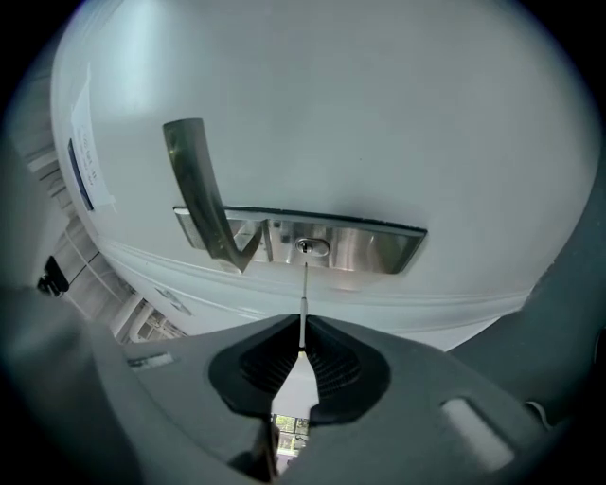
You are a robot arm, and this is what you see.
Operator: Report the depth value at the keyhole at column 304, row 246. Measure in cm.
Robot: 14.9 cm.
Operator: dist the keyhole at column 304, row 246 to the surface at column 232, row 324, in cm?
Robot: 41.7 cm.
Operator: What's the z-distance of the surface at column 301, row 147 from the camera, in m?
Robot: 0.096 m.
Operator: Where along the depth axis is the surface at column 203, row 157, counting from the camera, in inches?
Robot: 2.7 in.
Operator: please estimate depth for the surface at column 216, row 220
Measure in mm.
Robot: 92 mm.
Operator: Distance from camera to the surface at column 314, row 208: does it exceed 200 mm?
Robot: No.
